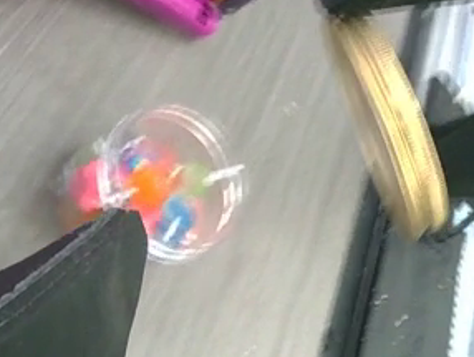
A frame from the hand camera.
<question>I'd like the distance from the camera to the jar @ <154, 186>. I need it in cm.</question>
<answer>Approximately 35.0 centimeters</answer>
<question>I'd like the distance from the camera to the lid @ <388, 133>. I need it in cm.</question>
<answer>Approximately 18.8 centimeters</answer>
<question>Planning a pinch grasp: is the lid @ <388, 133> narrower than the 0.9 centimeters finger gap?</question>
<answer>No</answer>
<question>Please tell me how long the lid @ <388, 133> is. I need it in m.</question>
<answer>Approximately 0.072 meters</answer>
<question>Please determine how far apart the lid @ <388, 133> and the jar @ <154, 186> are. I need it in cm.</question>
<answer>Approximately 19.8 centimeters</answer>
